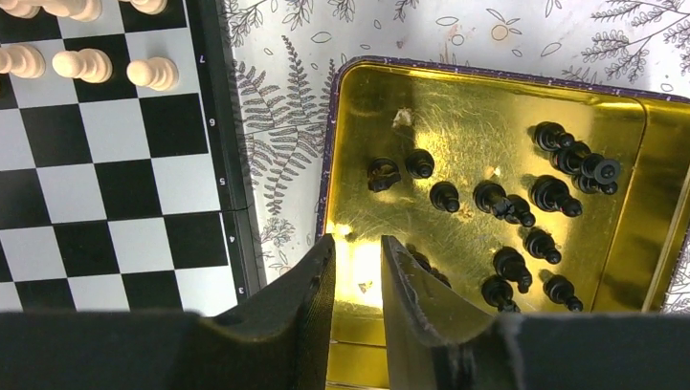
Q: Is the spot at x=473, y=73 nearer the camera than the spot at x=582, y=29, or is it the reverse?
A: The spot at x=473, y=73.
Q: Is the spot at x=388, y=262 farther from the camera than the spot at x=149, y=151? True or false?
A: False.
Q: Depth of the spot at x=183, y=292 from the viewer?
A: 243 millimeters.
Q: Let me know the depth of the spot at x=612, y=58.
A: 216 millimeters.
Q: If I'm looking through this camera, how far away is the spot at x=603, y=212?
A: 233 millimeters.
